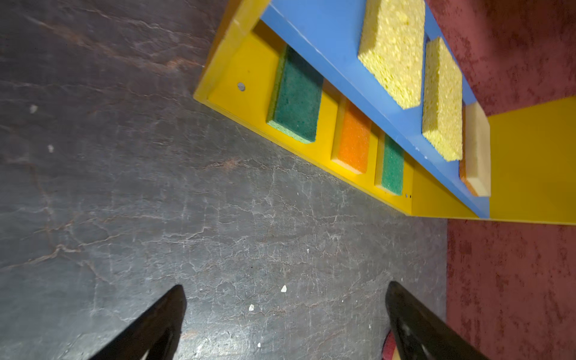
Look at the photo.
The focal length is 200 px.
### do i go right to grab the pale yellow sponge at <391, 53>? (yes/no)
Yes.

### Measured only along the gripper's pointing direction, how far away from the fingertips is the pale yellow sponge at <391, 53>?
0.123 metres forward.

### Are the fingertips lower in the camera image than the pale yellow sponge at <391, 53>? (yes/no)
Yes.

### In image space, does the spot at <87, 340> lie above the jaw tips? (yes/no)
No.

